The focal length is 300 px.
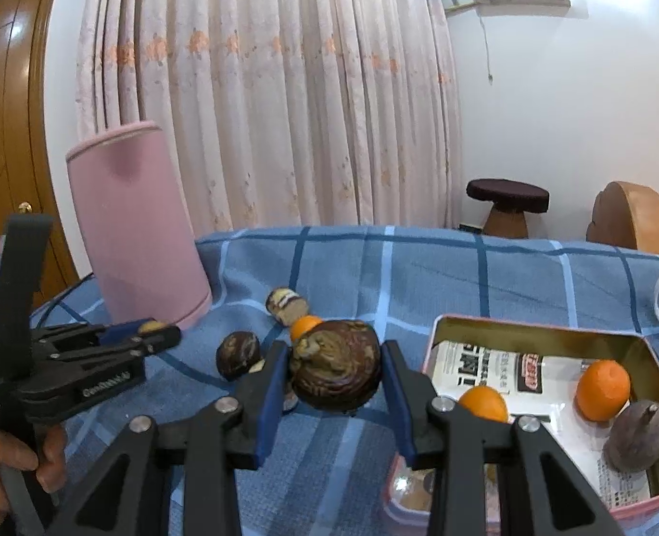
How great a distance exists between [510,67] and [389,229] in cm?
241.2

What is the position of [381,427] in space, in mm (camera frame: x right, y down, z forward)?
(34, 103, 170)

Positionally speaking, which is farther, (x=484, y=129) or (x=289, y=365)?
(x=484, y=129)

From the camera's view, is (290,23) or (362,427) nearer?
(362,427)

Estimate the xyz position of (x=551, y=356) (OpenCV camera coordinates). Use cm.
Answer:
(18.5, 7.2, 18.5)

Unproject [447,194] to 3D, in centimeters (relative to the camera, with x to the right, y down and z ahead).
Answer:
(93.9, -59.3, 218.1)

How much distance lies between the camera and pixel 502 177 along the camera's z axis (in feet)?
6.841

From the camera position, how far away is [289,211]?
125.5 centimetres

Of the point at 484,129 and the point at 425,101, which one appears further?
the point at 484,129

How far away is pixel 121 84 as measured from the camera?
629 millimetres

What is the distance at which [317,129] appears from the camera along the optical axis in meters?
1.262

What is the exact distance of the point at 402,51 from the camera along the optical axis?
1.472 m

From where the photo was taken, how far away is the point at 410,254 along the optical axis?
1.003 ft

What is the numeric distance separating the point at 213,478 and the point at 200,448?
1.1 centimetres

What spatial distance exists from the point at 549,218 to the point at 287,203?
82.35 inches

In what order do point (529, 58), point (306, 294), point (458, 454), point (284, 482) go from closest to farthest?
point (458, 454) < point (284, 482) < point (306, 294) < point (529, 58)

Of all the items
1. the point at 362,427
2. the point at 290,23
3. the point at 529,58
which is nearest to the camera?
the point at 362,427

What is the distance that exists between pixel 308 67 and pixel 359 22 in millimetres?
461

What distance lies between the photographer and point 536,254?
0.884ft

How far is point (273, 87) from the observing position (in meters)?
1.025

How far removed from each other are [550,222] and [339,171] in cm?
186.0

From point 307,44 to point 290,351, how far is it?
1427mm

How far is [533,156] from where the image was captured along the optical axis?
5.936 ft
